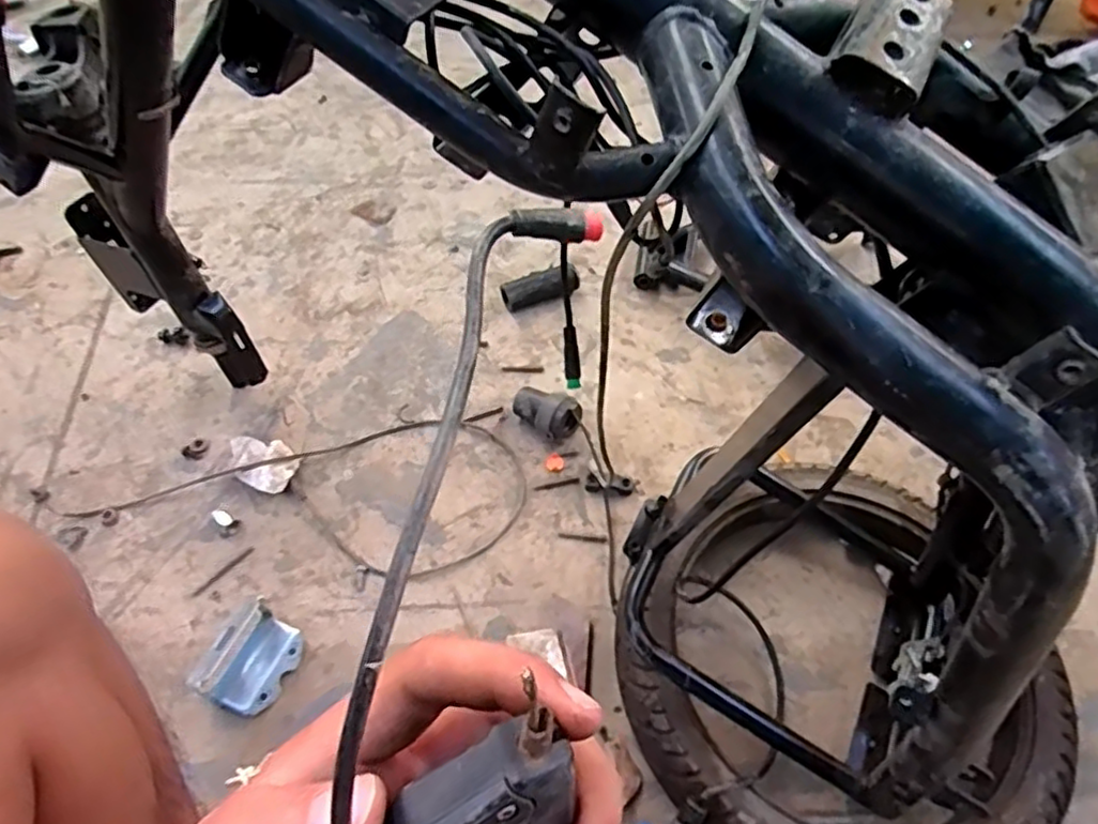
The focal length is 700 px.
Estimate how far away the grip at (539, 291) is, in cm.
88.7
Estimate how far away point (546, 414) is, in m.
0.74
